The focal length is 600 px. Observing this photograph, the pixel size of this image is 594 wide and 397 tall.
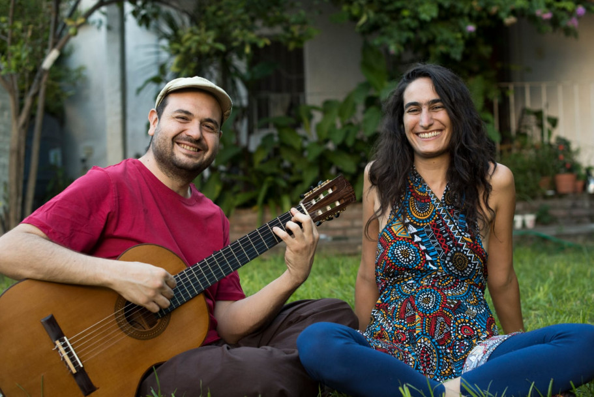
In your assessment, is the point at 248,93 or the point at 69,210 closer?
the point at 69,210

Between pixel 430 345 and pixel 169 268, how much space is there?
1032 mm

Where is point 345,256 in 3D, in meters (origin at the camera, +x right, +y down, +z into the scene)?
(0.49, 0.58, 6.07)

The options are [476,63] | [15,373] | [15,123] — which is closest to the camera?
[15,373]

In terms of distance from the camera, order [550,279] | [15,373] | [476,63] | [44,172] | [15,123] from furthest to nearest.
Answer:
[44,172]
[476,63]
[15,123]
[550,279]
[15,373]

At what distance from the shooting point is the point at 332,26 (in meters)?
8.69

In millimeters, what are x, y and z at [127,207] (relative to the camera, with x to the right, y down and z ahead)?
(-668, 35, 2359)

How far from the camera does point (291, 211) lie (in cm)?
232

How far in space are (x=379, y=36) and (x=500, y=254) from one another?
4.53m

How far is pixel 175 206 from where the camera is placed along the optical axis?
2496mm

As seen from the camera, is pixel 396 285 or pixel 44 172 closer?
pixel 396 285

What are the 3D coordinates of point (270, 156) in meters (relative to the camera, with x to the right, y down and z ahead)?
(-0.33, -0.52, 7.45)

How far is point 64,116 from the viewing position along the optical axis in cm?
966

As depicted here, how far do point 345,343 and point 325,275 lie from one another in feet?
8.58

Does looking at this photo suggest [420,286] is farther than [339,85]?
No

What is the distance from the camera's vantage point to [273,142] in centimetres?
709

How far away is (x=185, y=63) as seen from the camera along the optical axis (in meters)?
6.69

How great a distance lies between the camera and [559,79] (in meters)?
8.29

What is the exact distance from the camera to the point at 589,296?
3.70 m

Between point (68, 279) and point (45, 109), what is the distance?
795cm

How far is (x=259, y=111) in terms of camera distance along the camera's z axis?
8.26m

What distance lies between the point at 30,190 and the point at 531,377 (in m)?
5.57

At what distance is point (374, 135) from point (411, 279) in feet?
15.5
